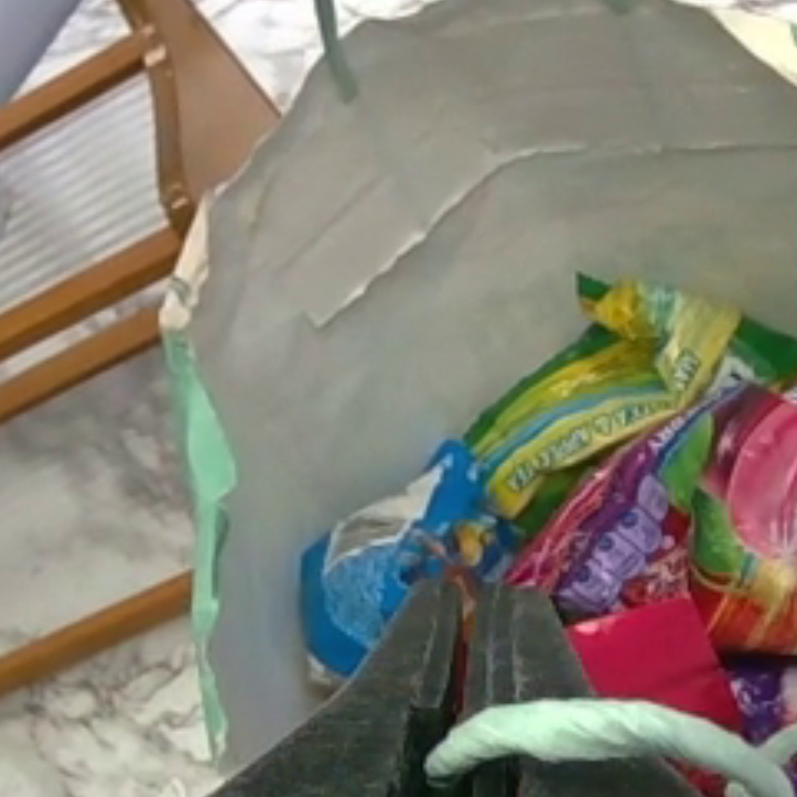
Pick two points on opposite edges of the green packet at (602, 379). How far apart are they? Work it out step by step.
Real size ≈ 7.6 cm
Endpoints: (471, 451), (732, 308)
Size in pixels = √((732 − 471)² + (451 − 308)²) = 298 px
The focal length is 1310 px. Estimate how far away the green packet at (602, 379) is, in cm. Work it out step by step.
Distance from the camera = focal length × real size / size in pixels = 1310 × 7.6 / 298 = 33.4 cm
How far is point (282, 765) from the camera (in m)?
0.09
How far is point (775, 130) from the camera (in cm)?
28.6
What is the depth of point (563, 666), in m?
0.11
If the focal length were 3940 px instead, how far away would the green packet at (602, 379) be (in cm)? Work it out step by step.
Distance from the camera = focal length × real size / size in pixels = 3940 × 7.6 / 298 = 100.5 cm
